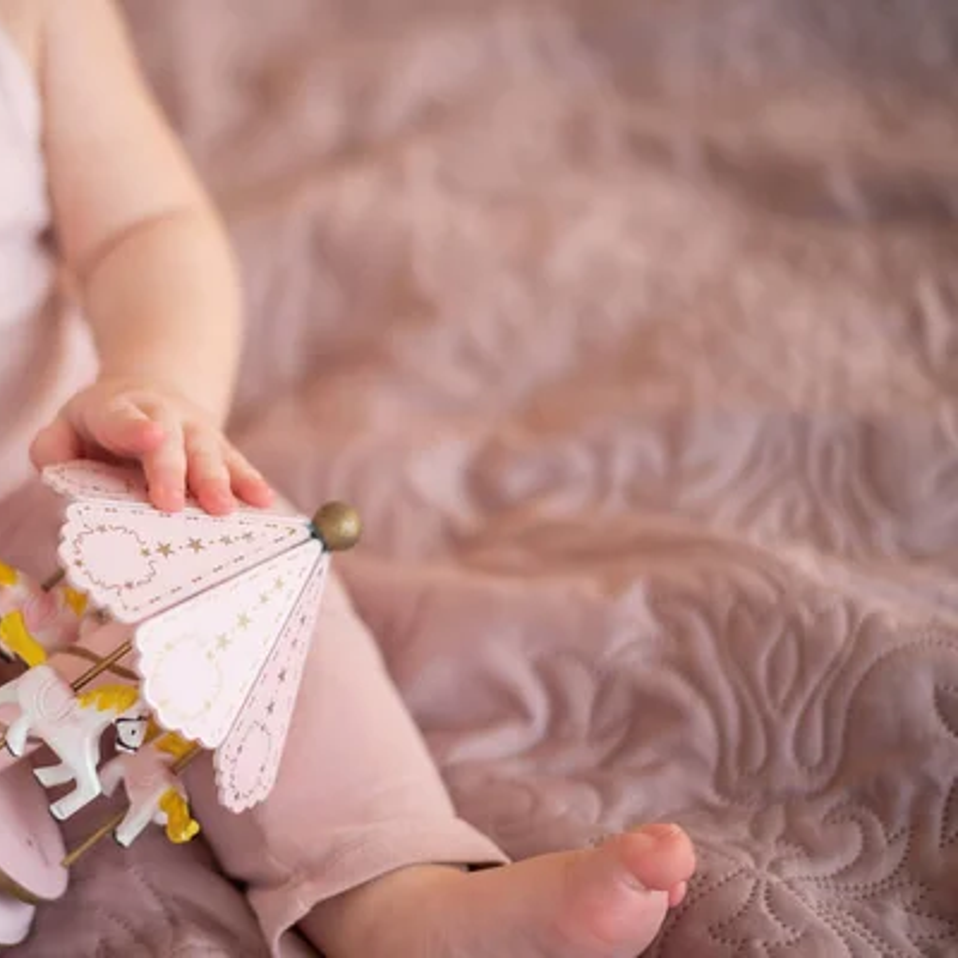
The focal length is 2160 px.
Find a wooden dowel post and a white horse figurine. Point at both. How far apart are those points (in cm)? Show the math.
Wooden dowel post: pixel (120, 817), depth ≈ 66.5 cm
White horse figurine: pixel (63, 726), depth ≈ 61.4 cm
Difference across the image ≈ 3.6 cm
Depth difference = 66.5 - 61.4 = 5.1 cm
Distance = √(difference across the image² + depth difference²) = √(3.6² + 5.1²) = 6.2 cm
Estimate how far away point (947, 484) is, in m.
0.82
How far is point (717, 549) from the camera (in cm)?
79.3
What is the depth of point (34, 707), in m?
0.62
